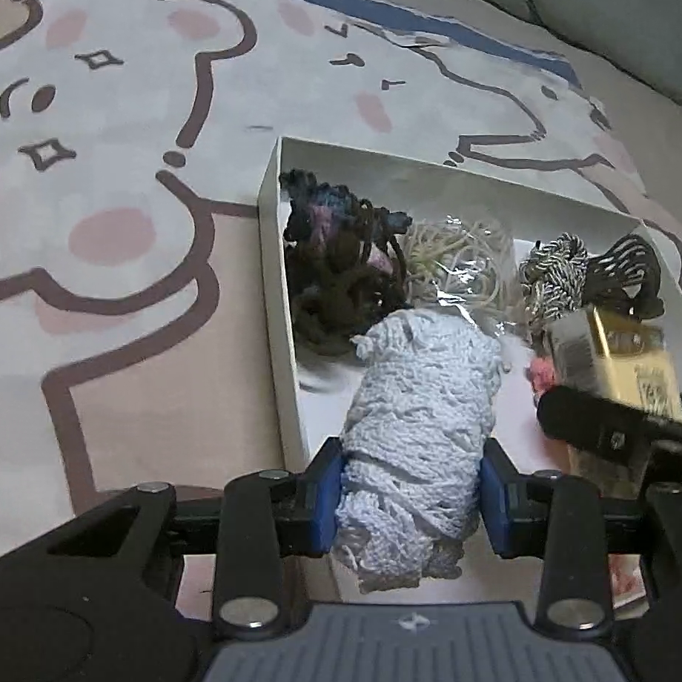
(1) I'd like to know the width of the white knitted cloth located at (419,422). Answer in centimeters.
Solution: 3.3cm
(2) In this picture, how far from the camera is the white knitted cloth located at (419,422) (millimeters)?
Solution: 133mm, roughly.
